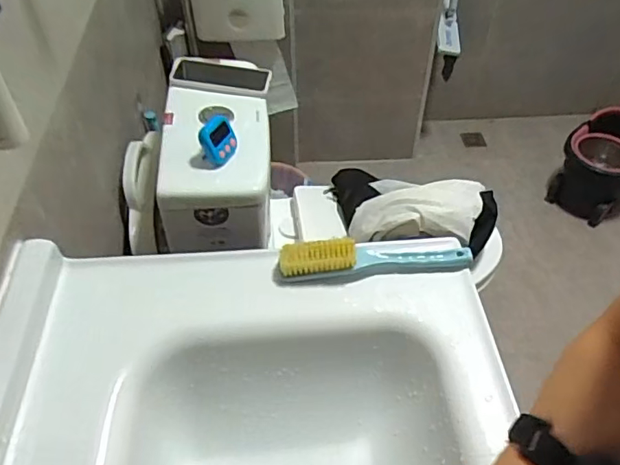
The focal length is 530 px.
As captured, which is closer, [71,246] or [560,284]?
[71,246]

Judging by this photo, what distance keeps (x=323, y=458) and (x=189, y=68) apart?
0.722m

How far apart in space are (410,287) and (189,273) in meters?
0.259

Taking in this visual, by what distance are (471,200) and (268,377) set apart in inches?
24.83

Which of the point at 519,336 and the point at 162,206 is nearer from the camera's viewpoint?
the point at 162,206

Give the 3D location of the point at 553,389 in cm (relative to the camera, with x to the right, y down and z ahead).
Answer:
(17.3, 11.2, 35.3)

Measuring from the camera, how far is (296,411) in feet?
2.013

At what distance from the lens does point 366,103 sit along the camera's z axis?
6.269ft

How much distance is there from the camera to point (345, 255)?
1.961 ft

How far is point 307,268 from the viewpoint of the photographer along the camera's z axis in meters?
0.603

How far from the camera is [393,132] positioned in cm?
206.2

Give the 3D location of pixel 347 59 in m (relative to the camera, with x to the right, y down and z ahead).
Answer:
(0.133, -0.570, 1.778)

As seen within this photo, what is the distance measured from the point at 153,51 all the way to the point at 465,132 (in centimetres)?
141.1

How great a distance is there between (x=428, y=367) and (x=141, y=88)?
2.937 ft

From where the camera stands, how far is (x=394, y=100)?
1.977 metres

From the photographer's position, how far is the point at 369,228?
1.060m

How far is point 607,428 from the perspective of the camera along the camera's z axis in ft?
1.113

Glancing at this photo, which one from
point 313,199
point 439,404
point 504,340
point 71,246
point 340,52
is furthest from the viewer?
point 340,52

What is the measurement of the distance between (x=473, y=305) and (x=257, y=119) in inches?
19.13

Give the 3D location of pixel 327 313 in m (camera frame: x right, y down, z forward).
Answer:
(0.022, 0.093, 0.597)

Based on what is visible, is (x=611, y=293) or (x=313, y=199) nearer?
(x=313, y=199)

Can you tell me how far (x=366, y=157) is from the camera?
2078 millimetres

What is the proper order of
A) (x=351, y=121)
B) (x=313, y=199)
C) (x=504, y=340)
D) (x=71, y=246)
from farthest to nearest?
(x=351, y=121), (x=504, y=340), (x=313, y=199), (x=71, y=246)
